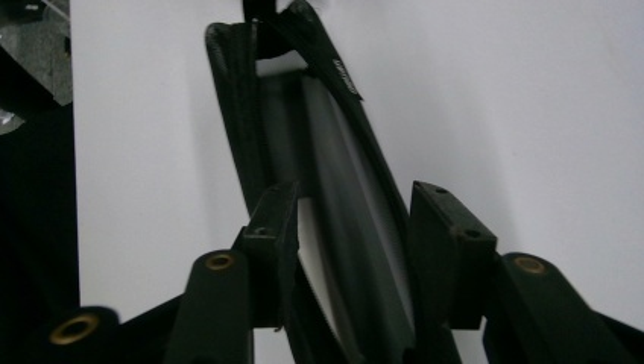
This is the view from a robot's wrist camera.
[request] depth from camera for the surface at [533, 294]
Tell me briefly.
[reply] About 59 mm from the camera.
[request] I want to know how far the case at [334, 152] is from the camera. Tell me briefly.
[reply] Depth: 208 mm.
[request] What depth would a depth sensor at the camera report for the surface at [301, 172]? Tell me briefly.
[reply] The camera is 205 mm from the surface at [301, 172].
